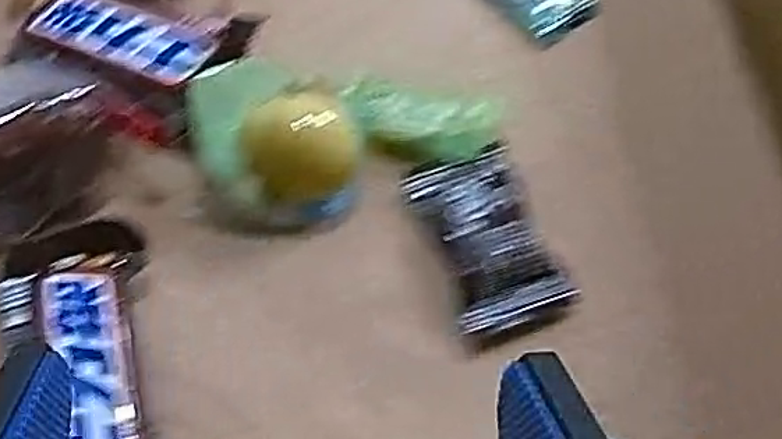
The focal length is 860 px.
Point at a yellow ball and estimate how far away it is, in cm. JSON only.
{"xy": [299, 141], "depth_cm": 21.4}
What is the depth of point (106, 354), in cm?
18.3
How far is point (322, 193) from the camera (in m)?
0.22
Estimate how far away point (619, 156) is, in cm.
22.8
